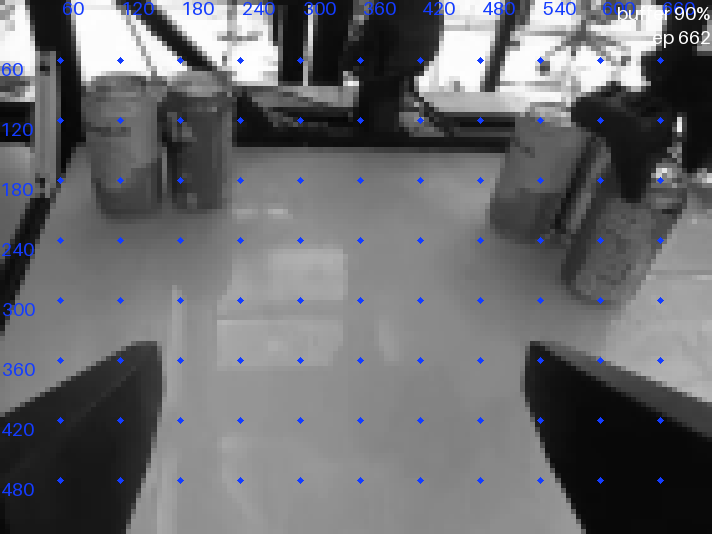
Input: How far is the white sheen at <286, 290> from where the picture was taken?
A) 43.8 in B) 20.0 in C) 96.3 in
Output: B
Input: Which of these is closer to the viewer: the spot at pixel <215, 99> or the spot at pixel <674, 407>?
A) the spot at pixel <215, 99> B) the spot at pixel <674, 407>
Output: B
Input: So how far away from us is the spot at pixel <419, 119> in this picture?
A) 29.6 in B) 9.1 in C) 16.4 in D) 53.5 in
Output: A
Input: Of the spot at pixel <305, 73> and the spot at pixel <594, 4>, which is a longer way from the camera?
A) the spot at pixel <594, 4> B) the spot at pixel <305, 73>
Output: A
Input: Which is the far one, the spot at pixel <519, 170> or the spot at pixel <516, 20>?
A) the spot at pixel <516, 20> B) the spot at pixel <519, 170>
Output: A
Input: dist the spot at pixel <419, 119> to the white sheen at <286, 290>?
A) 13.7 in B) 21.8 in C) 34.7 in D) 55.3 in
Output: A
